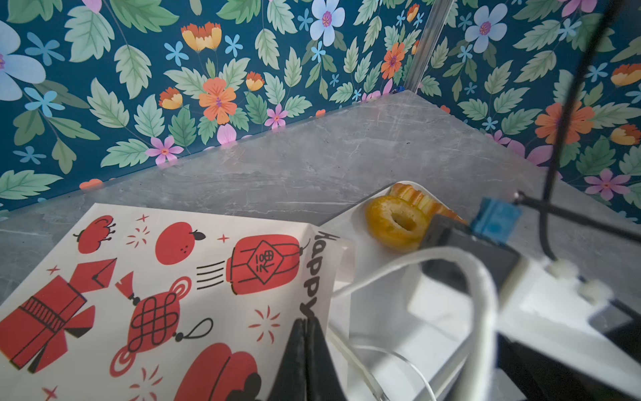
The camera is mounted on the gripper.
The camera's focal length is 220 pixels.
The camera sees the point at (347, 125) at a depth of 0.541 m.
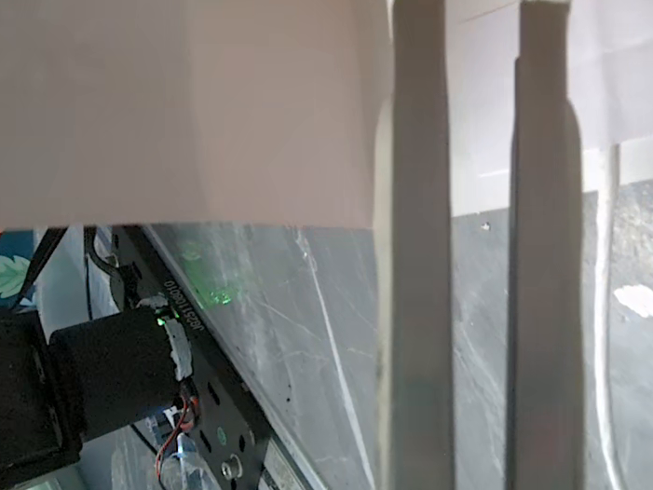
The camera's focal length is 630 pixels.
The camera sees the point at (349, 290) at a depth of 0.280 m.
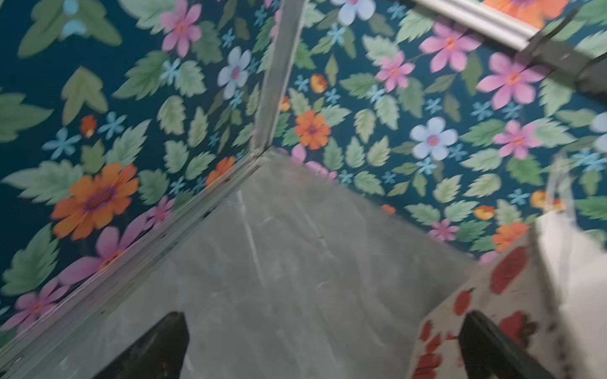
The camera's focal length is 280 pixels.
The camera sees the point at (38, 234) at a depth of 0.324 m.
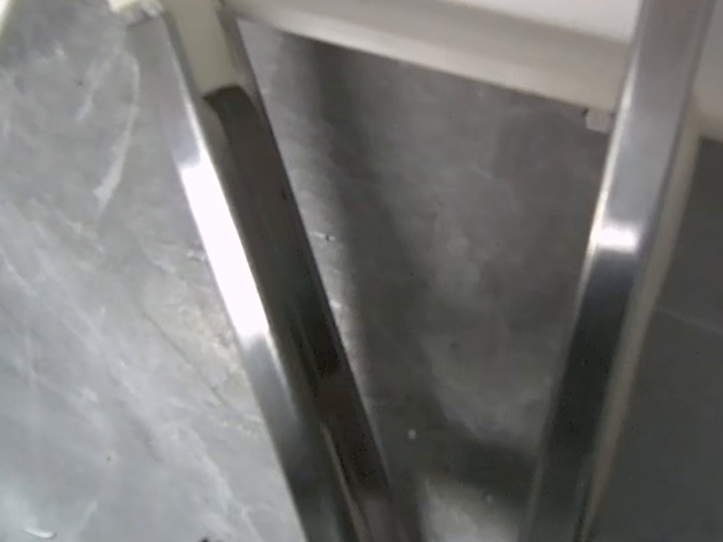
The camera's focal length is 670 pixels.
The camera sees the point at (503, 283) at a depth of 0.111 m.
